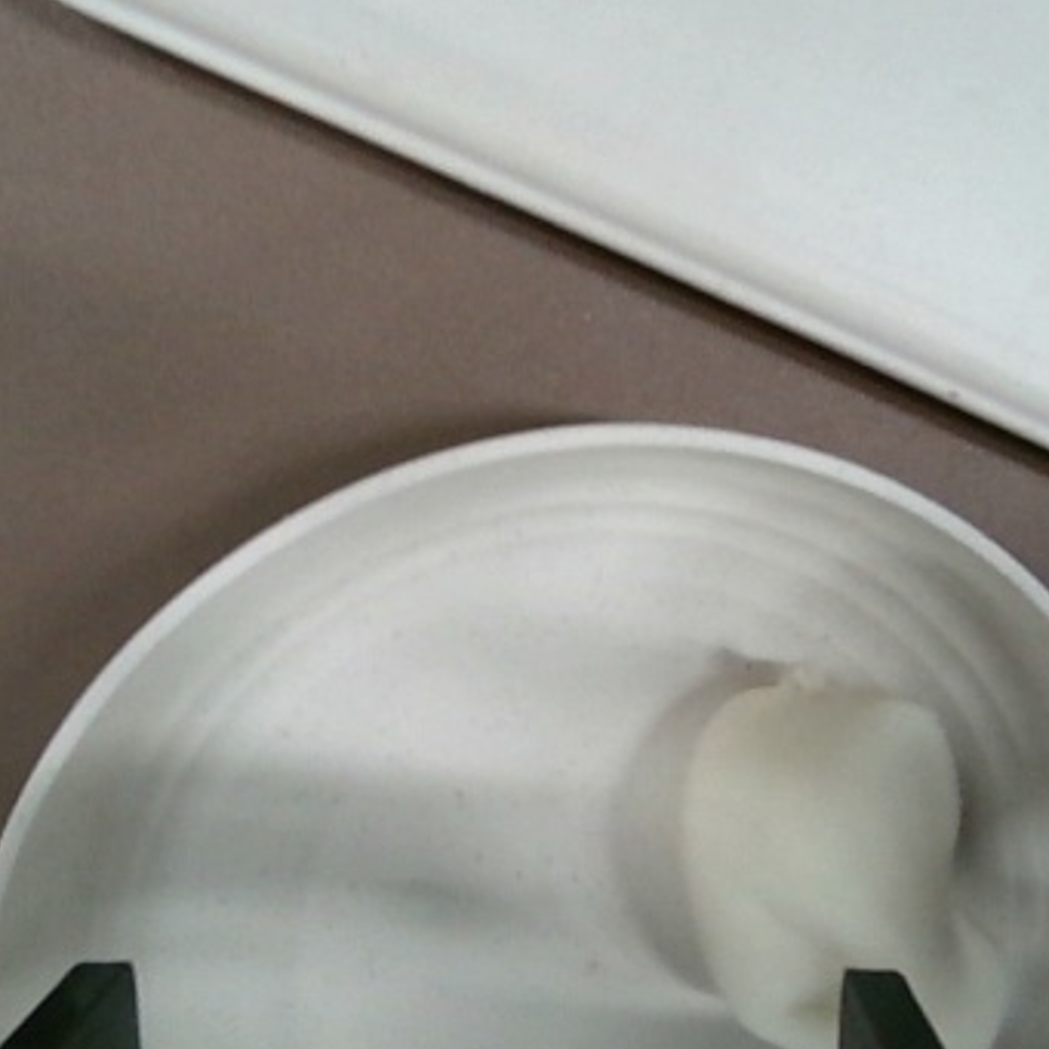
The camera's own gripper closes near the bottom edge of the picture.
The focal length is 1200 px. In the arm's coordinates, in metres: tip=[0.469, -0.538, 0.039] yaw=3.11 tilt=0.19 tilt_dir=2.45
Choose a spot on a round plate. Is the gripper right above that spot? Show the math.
Round plate: at (358, 798)
Spot straight below the gripper: (466, 901)
Error right in the image ≈ -0.018 m
Error up in the image ≈ 0.020 m
Image right, in the arm's axes = (cos(yaw), sin(yaw)) = (cos(3.11), sin(3.11)) = (-1.000, 0.032)
Image up, in the arm's axes = (-sin(yaw), cos(yaw)) = (-0.032, -1.000)
Move = error right × image right + error up × image up = -0.018 × (-1.000, 0.032) + 0.020 × (-0.032, -1.000) = (0.017, -0.021) m
Goal = tip + move = (0.469, -0.538) + (0.017, -0.021) = (0.486, -0.559) m
Distance to move = √(0.017² + (-0.021)²) = 0.027 m
Lined up (within 0.02 m)? 0.027 ≥ 0.02, so no
